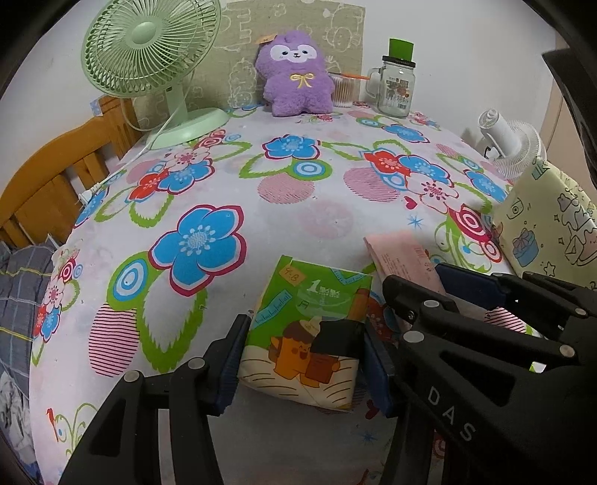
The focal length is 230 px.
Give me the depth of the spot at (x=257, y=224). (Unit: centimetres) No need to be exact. Looks like 18cm.
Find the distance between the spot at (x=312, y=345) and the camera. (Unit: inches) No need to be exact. Estimated at 4in.
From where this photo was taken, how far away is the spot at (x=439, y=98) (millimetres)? Around 476mm.
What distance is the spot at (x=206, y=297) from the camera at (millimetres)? Roughly 139mm.
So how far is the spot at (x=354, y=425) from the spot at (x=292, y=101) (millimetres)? roughly 445mm
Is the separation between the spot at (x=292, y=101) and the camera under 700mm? Yes
